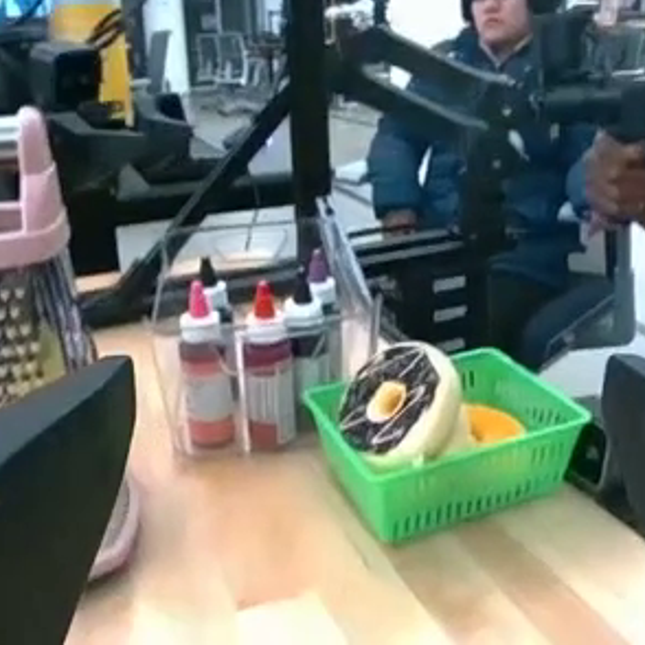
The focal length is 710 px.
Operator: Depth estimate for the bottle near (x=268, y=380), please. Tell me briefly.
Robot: Somewhere near 0.504 metres.
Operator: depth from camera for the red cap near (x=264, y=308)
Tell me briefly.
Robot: Estimated at 0.495 metres.
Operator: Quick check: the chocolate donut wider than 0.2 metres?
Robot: nope
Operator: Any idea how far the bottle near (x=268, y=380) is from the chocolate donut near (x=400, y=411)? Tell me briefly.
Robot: roughly 0.121 metres
